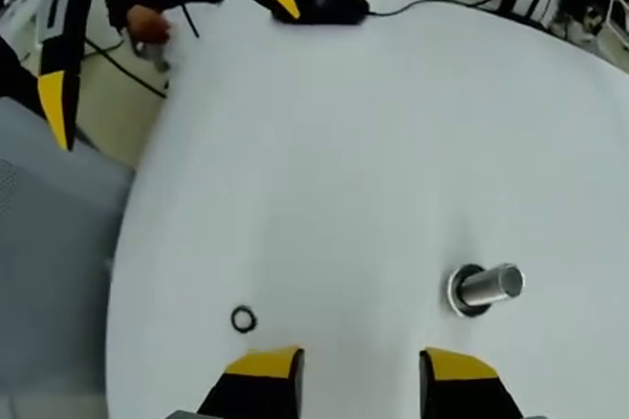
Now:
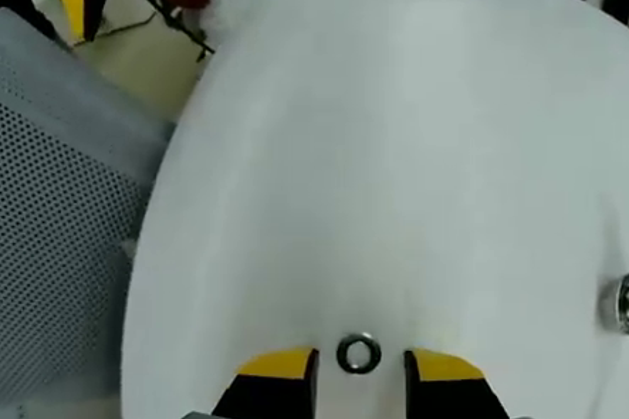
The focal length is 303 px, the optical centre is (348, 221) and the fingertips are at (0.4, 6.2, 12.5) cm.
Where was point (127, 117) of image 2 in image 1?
[96, 164]
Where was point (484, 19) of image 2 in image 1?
[383, 53]
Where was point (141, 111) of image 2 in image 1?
[108, 160]
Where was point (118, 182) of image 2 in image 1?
[96, 214]
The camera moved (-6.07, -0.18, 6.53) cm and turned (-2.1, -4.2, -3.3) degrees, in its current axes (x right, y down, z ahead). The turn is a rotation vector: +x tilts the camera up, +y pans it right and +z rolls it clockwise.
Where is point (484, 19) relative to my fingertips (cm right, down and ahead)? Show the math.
Same point in image 1: (383, 53)
Lens distortion: too large to triangulate
Depth: about 18.1 cm
Right of the camera: about 10.8 cm
Down from the camera: about -15.9 cm
From the fingertips = (right, down, depth) - fingertips = (10.8, -15.9, 18.1) - (0.4, 6.2, 12.5) = (10.4, -22.1, 5.6) cm
Between the fingers? no
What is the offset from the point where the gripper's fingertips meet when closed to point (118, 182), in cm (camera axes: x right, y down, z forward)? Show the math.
Same point in image 1: (96, 214)
Lens distortion: too large to triangulate
Depth: about 13.9 cm
Right of the camera: about -13.5 cm
Down from the camera: about -2.3 cm
From the fingertips = (right, down, depth) - fingertips = (-13.5, -2.3, 13.9) - (0.4, 6.2, 12.5) = (-13.9, -8.5, 1.4) cm
Between the fingers? no
